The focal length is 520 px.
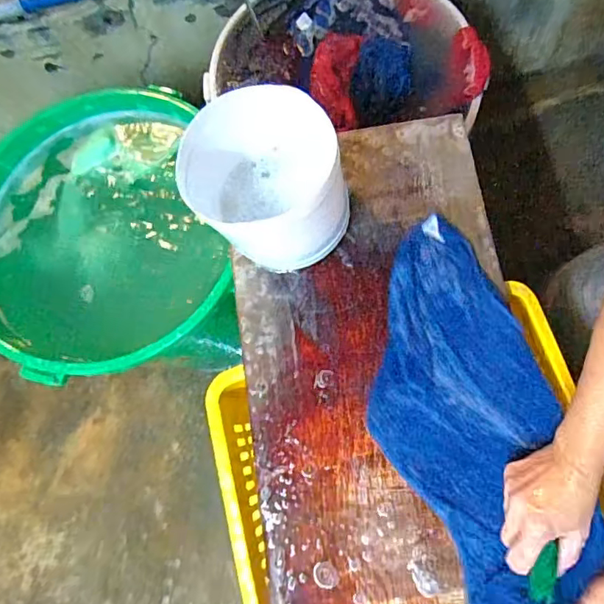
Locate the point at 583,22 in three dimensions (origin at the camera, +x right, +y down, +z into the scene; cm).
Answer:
(69.1, -68.9, 111.5)

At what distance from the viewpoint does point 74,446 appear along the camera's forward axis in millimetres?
1261

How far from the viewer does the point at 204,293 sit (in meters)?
0.903

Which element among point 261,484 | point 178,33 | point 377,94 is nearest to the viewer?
point 261,484

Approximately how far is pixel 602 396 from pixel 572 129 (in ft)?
3.379

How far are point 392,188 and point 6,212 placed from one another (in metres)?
0.629

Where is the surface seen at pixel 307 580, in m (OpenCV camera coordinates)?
(0.013, 0.288, 0.574)

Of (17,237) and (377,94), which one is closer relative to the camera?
(377,94)

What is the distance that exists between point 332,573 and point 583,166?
1.130m

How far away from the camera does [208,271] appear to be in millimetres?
883

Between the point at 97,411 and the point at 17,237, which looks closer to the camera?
the point at 17,237

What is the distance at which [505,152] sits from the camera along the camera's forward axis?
1.277m

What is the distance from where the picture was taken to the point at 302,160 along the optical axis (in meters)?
0.524

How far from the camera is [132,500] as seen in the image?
1.249m

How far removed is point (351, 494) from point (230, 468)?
0.149 m

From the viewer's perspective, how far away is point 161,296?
893mm

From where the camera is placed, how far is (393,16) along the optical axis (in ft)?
2.642

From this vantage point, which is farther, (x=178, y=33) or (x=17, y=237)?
(x=178, y=33)

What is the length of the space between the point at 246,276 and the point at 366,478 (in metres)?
0.272

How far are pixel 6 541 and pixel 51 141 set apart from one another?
0.909m

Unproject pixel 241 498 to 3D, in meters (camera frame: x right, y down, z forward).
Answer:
(-0.062, 0.224, 0.640)

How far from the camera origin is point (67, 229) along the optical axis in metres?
0.890

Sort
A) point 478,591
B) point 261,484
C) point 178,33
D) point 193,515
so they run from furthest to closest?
point 193,515, point 178,33, point 261,484, point 478,591
